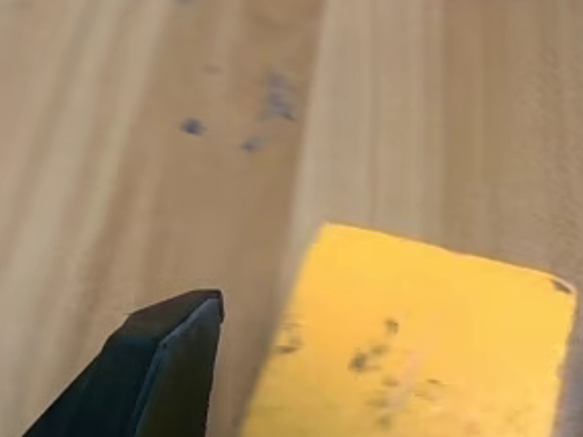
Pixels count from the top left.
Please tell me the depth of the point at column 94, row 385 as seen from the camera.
3.6 in
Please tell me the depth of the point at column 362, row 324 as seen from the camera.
4.3 in
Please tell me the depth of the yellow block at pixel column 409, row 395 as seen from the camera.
4.0 in
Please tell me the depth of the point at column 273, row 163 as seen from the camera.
6.9 in
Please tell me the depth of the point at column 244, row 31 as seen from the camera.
7.8 in
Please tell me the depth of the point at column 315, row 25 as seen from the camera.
7.7 in
